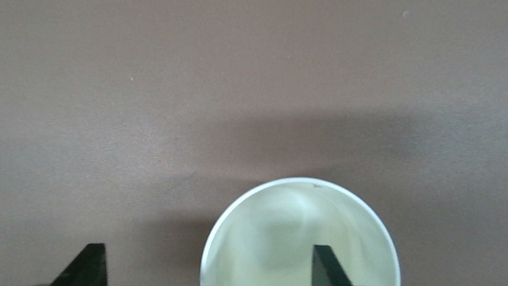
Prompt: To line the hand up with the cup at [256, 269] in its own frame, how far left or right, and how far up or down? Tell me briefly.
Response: The gripper should go 2.5 centimeters right and 2.4 centimeters down.

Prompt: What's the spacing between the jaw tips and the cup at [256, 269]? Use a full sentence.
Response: The separation between the fingertips and the cup at [256, 269] measures 5.6 centimeters.

